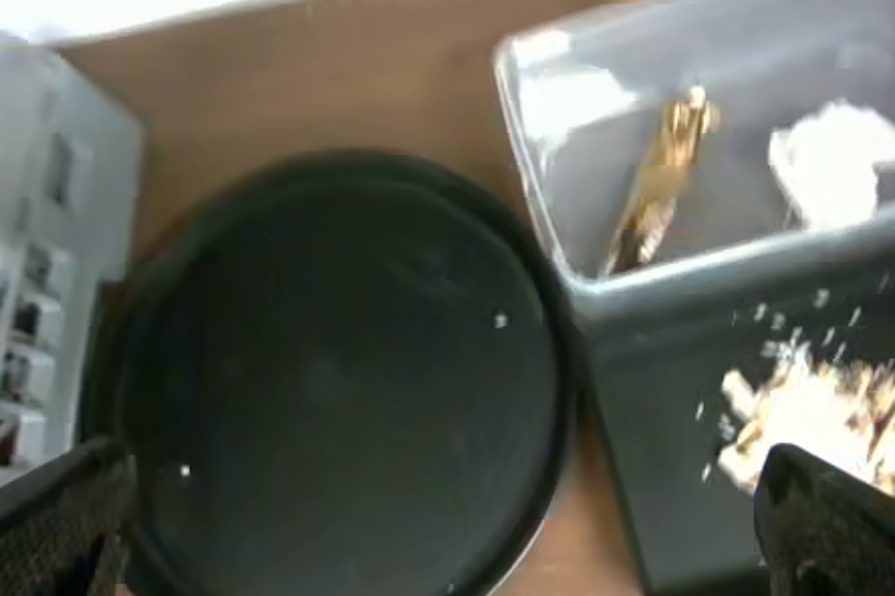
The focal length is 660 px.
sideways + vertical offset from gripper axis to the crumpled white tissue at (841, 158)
The alignment correction needed for the crumpled white tissue at (841, 158) in gripper coordinates is 25.7 cm to the right and 5.8 cm down.
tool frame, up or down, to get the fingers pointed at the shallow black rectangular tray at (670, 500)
Move the gripper down.
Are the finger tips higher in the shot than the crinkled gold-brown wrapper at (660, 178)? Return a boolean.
False.
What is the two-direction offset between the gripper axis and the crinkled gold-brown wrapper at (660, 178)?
It's 15.2 cm to the right and 8.4 cm down.
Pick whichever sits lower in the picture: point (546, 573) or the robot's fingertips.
Point (546, 573) is lower in the picture.
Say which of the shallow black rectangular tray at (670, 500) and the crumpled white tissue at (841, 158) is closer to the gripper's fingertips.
Pretty sure it's the shallow black rectangular tray.
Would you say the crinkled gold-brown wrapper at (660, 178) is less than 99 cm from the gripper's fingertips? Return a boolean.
true
